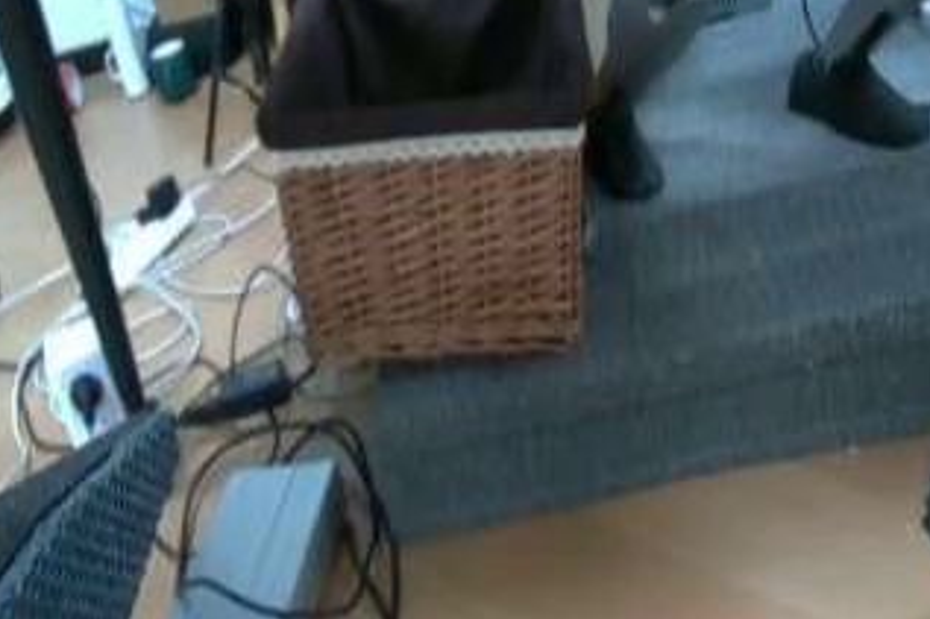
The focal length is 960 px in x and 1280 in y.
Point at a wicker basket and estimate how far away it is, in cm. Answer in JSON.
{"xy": [435, 244], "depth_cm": 95.5}
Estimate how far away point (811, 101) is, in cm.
120.6
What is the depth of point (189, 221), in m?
1.70
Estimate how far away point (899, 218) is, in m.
1.02
